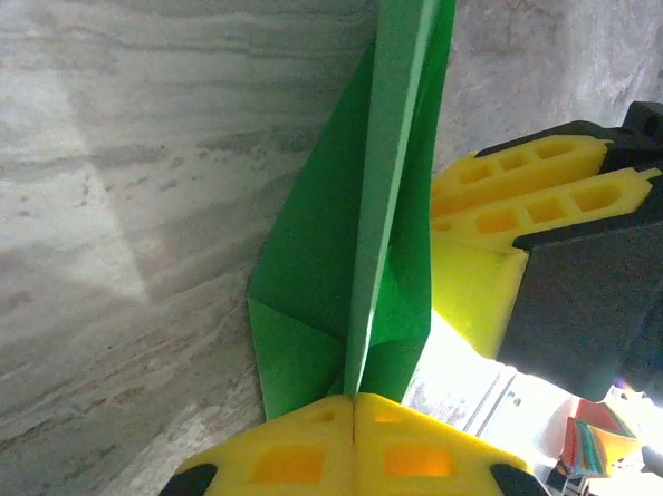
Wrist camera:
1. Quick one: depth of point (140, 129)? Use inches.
Around 2.7 in
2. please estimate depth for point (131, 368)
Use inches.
Around 3.1 in
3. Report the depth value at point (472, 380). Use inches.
Around 9.5 in
